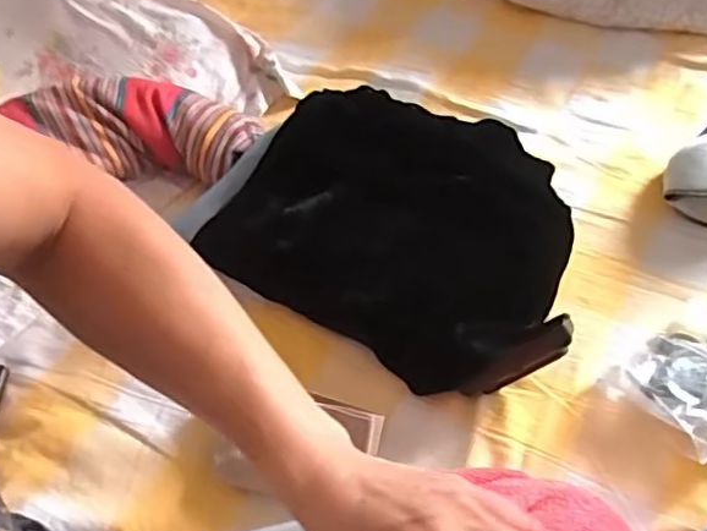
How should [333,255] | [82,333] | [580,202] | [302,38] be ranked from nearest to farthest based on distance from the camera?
[82,333]
[333,255]
[580,202]
[302,38]

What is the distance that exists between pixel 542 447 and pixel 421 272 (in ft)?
0.594

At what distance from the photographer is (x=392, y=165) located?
66.6cm

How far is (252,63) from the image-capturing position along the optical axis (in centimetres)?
85.5

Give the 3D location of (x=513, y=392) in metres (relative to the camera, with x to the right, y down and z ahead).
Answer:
(0.137, 0.109, 0.605)

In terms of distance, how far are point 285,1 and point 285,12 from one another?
26mm

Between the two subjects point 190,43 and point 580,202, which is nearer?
point 580,202

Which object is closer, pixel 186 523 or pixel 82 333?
pixel 82 333

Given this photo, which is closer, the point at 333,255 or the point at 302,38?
the point at 333,255

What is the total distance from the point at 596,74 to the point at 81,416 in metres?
0.681

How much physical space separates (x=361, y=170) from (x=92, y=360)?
0.299 metres

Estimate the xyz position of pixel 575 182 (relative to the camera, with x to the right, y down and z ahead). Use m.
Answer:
(0.234, -0.087, 0.747)

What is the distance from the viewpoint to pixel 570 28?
0.942 m

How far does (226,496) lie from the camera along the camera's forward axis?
575 mm

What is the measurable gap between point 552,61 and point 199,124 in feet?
1.436

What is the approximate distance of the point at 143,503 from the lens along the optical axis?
0.572 meters

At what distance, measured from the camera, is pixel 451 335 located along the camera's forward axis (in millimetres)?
587

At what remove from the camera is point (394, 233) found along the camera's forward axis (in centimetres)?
64.8

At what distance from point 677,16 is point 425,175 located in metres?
0.467

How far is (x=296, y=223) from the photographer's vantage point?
658mm

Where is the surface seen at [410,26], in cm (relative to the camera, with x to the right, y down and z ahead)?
(8.1, -33.4, 102.0)

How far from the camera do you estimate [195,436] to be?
0.606 m

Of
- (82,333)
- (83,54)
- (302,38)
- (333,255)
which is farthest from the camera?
(302,38)
